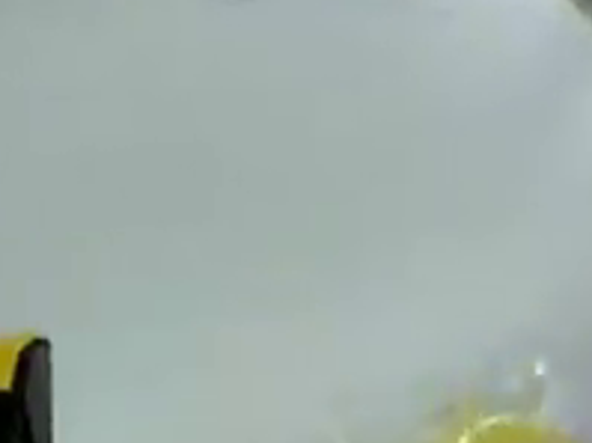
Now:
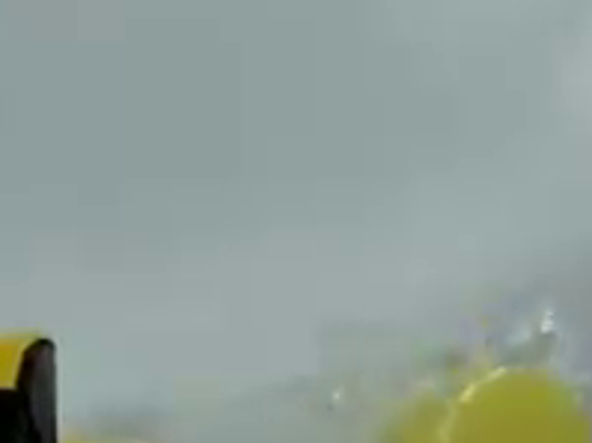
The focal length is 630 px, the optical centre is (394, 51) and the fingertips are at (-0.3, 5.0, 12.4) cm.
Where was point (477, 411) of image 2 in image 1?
out of view
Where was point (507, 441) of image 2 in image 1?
out of view
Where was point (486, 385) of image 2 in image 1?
[480, 431]
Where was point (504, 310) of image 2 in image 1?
[502, 360]
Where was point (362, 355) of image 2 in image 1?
[369, 413]
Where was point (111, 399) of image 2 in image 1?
out of view
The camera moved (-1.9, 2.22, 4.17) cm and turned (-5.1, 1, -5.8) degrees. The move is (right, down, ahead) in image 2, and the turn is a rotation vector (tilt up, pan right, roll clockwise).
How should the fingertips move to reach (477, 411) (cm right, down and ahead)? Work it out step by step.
In image 1: out of view, so can't triangulate
Estimated depth: about 19.8 cm
Right of the camera: about 3.0 cm
Down from the camera: about 12.9 cm
Offset = (right, down, depth) - fingertips = (3.0, 12.9, 19.8) - (-0.3, 5.0, 12.4) = (3.3, 7.9, 7.4) cm
Would closing now pinch that exact spot? no
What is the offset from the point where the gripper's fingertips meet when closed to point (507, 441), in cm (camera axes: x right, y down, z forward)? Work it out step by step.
In image 1: out of view, so can't triangulate
Estimated depth: about 19.4 cm
Right of the camera: about 4.1 cm
Down from the camera: about 14.1 cm
Offset = (right, down, depth) - fingertips = (4.1, 14.1, 19.4) - (-0.3, 5.0, 12.4) = (4.4, 9.1, 7.0) cm
Would closing now pinch that exact spot? no
